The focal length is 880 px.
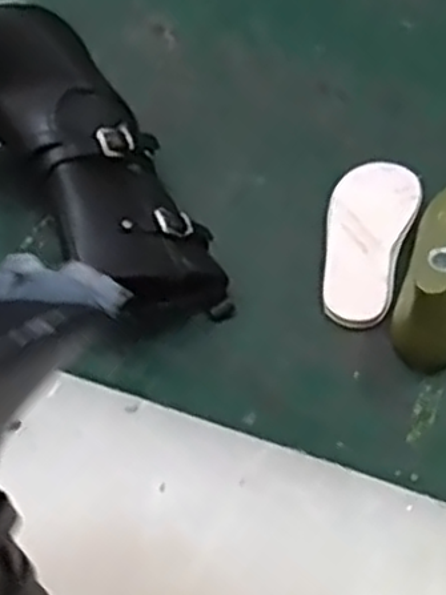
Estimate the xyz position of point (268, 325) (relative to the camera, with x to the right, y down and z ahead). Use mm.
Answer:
(28, 18, 541)

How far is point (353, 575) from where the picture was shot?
396 millimetres

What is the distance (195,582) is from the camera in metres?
0.399

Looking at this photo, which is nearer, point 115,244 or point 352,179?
point 115,244

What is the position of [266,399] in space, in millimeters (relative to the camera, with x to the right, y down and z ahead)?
(26, 60, 506)

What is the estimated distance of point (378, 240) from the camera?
0.565 m

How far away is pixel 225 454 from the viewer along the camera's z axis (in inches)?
17.19

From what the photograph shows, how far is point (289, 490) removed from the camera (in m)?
0.424

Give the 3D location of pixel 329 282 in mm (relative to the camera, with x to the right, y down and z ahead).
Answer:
(67, -9, 554)

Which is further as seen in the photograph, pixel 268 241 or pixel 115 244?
pixel 268 241

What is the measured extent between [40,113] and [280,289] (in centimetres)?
18.4

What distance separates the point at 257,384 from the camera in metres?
0.514

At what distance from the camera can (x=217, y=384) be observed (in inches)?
20.21

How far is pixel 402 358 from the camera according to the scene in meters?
0.515

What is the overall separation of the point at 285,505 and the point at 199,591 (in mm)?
59

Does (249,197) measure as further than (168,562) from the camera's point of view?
Yes

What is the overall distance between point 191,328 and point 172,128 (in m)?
0.177

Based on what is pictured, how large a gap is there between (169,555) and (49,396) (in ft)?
0.357

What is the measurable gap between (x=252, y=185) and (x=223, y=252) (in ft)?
0.219

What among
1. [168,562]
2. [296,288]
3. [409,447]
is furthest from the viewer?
[296,288]

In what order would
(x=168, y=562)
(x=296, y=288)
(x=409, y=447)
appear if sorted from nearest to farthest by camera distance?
(x=168, y=562), (x=409, y=447), (x=296, y=288)

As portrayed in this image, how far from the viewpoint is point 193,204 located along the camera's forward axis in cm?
59.7

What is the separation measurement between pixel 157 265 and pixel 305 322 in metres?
0.099
